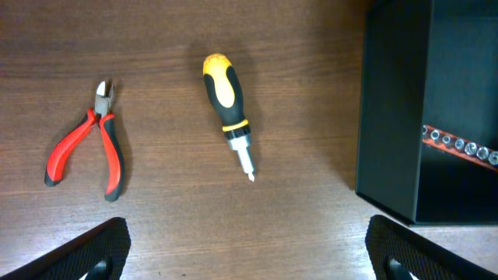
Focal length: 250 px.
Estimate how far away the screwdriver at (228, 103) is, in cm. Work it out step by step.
True size ≈ 12.1 cm
Endpoints: (212, 54), (253, 179)
Size in pixels = √((253 - 212)² + (179 - 54)²) = 132 px
Depth = focal length · true size / size in pixels = 250 · 12.1 / 132 = 22.9 cm
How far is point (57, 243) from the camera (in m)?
0.25
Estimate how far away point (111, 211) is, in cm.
24.7
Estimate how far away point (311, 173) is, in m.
0.25
